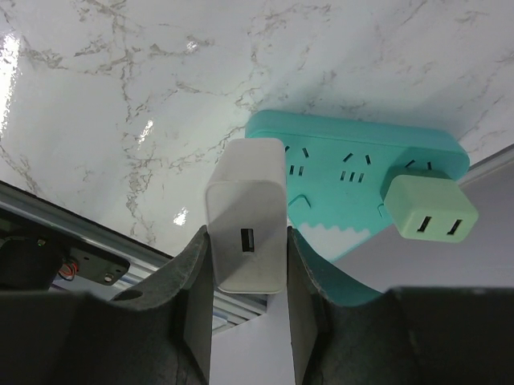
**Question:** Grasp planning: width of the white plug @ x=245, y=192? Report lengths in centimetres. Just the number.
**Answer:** 3.0

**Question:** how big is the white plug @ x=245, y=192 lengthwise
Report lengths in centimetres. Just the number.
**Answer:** 7.2

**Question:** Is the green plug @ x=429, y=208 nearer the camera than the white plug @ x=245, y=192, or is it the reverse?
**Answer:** white plug

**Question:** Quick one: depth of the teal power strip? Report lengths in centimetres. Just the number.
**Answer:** 20.9

